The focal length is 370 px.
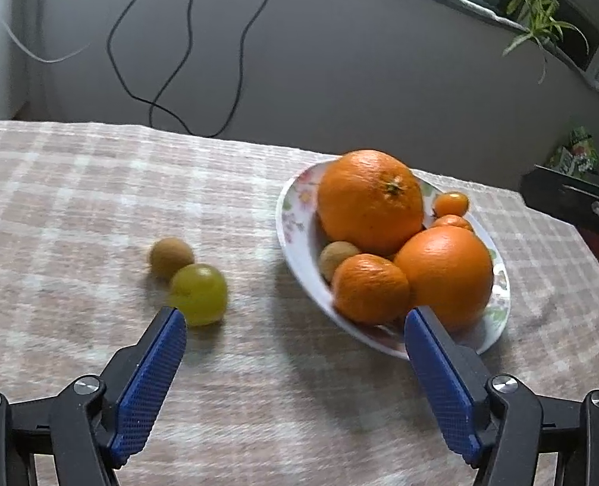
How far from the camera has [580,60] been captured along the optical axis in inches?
53.88

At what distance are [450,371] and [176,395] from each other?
13.5 cm

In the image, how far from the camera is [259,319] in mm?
210

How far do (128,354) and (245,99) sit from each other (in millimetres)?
562

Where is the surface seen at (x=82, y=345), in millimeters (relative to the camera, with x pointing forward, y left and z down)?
(165, 114, 57)

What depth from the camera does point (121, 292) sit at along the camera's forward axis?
0.193 m

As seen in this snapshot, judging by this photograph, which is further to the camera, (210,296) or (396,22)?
(396,22)

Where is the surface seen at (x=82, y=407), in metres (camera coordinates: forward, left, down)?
(0.065, 0.048, 0.038)

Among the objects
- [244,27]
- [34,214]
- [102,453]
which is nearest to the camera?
[102,453]

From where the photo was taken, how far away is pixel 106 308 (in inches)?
7.21

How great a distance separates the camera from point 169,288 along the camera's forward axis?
0.186 meters

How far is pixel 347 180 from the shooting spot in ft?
0.732

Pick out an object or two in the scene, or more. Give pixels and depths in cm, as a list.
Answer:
- green fruit [197,294]: 17.9 cm
- checked tablecloth [35,207]: 20.7 cm

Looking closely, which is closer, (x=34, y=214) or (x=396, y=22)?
(x=34, y=214)

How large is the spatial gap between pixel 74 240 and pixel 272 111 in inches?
18.61

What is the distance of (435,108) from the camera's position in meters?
0.646

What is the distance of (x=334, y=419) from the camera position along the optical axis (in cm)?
18.0

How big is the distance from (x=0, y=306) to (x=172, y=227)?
12.7 cm
